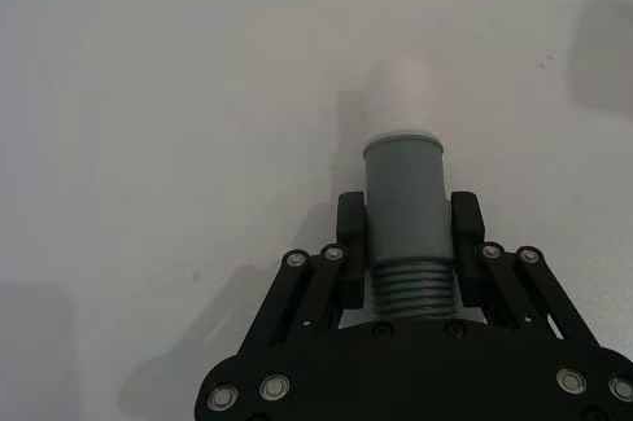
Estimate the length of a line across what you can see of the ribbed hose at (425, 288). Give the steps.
Actual size ≈ 2.3 cm
Edge pixels: (374, 290), (454, 288)
Size in pixels = √((454 − 374)² + (290 − 288)²) = 80 px
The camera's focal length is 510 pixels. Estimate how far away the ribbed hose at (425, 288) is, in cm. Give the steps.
Distance = focal length × actual size / size in pixels = 510 × 2.3 / 80 = 14.7 cm
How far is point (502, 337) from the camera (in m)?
0.10
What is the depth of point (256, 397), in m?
0.09
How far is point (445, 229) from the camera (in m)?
0.15
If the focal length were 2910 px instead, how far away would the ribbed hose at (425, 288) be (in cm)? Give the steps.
Distance = focal length × actual size / size in pixels = 2910 × 2.3 / 80 = 83.7 cm
